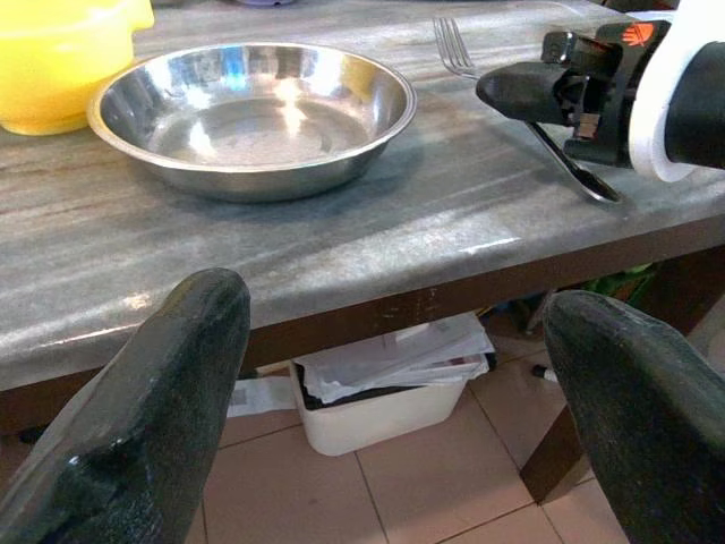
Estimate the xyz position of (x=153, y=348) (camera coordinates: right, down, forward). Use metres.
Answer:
(-0.031, 0.012, 0.068)

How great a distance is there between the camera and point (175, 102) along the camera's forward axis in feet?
0.87

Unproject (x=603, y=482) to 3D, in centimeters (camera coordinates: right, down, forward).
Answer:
(4.1, 3.7, 7.9)

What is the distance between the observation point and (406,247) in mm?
204

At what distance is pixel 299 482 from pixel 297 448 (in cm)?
6.4

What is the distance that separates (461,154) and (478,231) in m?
0.07

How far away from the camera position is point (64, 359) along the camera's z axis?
16.4 centimetres

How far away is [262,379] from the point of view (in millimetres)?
974

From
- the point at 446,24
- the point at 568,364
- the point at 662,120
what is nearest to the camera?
the point at 568,364

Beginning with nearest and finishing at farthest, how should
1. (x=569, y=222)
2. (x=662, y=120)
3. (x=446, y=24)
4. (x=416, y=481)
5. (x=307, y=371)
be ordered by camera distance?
(x=662, y=120), (x=569, y=222), (x=446, y=24), (x=307, y=371), (x=416, y=481)

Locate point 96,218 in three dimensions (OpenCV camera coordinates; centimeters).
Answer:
(-12.1, -2.3, 20.9)

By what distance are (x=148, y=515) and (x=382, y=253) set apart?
15.0cm

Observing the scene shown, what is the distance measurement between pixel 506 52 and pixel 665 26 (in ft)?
0.77

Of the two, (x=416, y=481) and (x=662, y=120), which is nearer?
(x=662, y=120)

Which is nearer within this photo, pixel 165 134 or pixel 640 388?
pixel 640 388

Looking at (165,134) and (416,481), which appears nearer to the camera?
(165,134)

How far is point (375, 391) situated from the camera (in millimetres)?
706

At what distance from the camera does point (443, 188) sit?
237 millimetres

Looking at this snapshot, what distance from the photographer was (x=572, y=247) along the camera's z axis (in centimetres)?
22.6

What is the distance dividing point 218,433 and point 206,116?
0.23 metres

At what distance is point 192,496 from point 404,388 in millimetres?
684

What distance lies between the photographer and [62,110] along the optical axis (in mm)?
245

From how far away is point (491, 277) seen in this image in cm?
22.0
